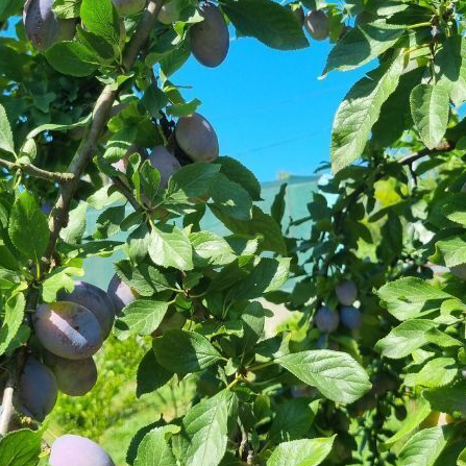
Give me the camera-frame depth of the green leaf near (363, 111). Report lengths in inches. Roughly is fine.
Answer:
The camera is 27 in from the green leaf near (363, 111).
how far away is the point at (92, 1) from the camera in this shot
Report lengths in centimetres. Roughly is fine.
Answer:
That's 61 cm.
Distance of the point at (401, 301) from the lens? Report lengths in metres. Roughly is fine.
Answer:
Estimated at 0.74 m.
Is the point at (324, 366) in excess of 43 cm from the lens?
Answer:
yes
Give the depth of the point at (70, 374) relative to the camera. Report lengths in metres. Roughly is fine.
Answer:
Depth: 0.61 m.
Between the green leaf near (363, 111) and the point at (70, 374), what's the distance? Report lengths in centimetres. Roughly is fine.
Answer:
22 cm
